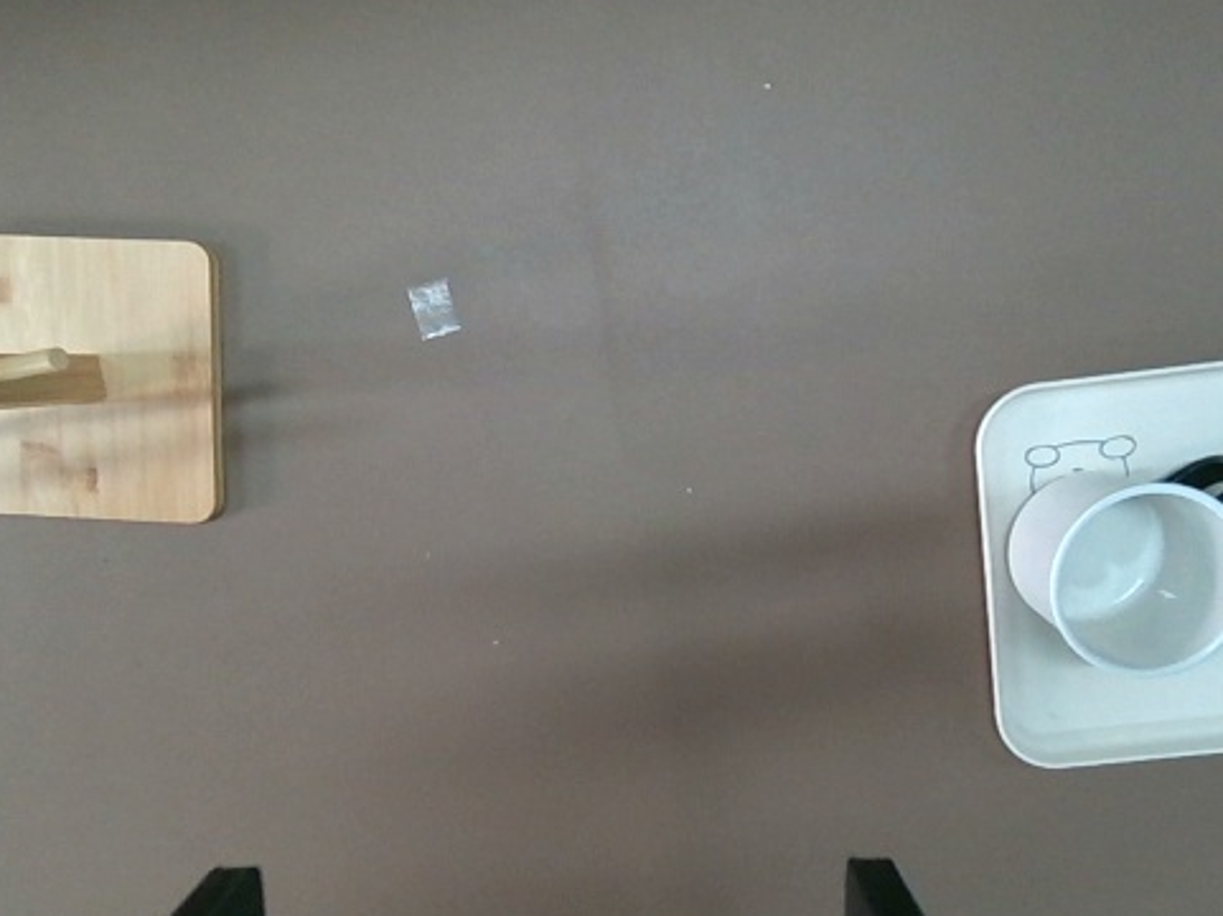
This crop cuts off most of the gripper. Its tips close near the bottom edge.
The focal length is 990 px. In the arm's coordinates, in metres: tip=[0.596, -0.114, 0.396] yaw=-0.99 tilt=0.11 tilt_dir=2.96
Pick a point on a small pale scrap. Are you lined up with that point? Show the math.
Small pale scrap: pixel (430, 298)
Going straight down, the gripper lands at: (659, 504)
Offset right in the picture: about -0.127 m
Offset up in the picture: about 0.117 m
Picture right, in the arm's axes = (cos(yaw), sin(yaw)) = (cos(-0.99), sin(-0.99)) = (0.549, -0.836)
Picture up, in the arm's axes = (-sin(yaw), cos(yaw)) = (0.836, 0.549)
Move = offset right * picture right + offset up * picture up = -0.127 * (0.549, -0.836) + 0.117 * (0.836, 0.549) = (0.028, 0.170) m
New position = tip + move = (0.596, -0.114) + (0.028, 0.170) = (0.624, 0.056) m
Distance to move = sqrt(0.028^2 + 0.170^2) = 0.172 m
Lined up (within 0.02 m)? 0.172 >= 0.02, so no
